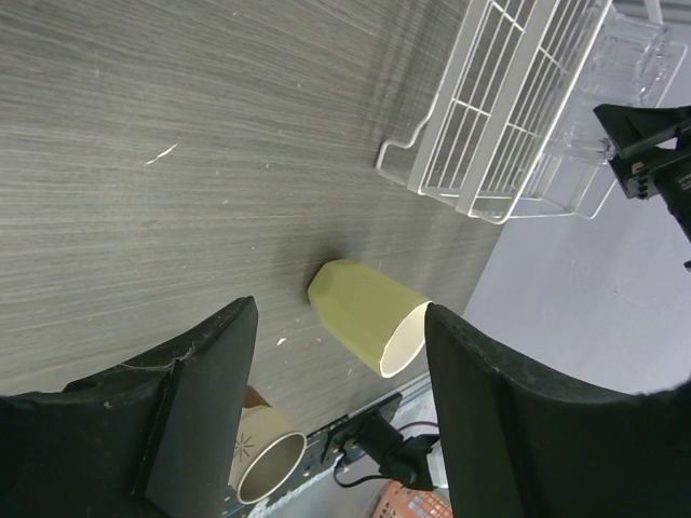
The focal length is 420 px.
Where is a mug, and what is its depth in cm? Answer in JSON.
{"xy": [365, 308], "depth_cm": 37.7}
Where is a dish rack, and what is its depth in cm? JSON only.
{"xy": [490, 161], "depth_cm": 34.0}
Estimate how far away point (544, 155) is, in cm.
67.7
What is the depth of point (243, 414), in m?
0.380
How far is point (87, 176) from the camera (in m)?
0.233
